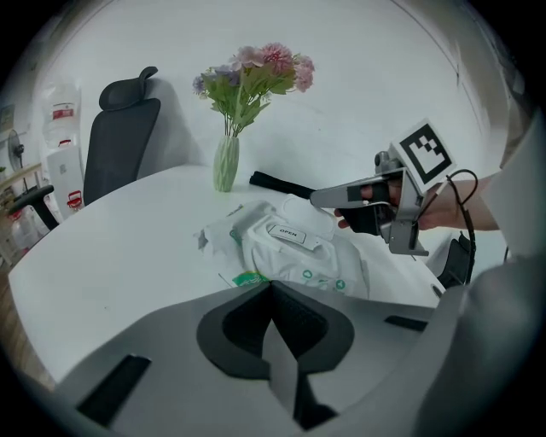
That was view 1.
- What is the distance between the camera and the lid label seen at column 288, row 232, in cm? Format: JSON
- {"result_cm": 14.1}
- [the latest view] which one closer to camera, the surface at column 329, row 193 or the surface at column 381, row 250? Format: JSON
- {"result": "surface at column 329, row 193"}
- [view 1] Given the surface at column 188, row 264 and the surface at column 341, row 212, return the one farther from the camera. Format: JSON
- {"result": "surface at column 341, row 212"}
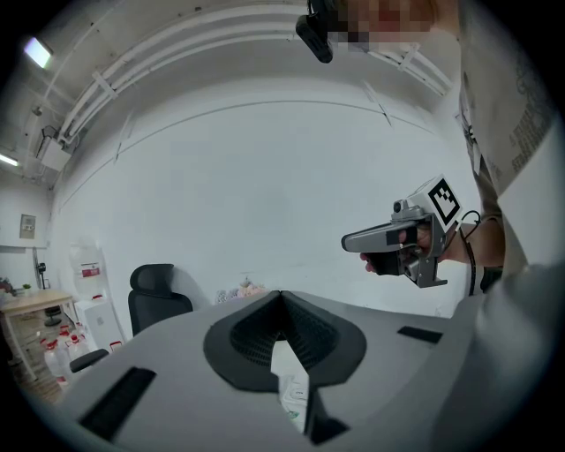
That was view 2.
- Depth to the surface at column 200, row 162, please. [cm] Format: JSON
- {"result_cm": 67.1}
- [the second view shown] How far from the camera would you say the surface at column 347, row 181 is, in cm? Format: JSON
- {"result_cm": 68.6}
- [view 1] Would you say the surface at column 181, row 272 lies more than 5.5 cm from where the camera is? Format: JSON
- {"result": true}
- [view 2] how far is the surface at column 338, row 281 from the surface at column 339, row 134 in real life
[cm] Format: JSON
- {"result_cm": 88.0}
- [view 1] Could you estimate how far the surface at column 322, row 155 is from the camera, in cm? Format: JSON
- {"result_cm": 46.7}
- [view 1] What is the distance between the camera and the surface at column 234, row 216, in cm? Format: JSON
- {"result_cm": 14.7}
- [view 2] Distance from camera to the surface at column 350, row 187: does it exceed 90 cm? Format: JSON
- {"result": false}
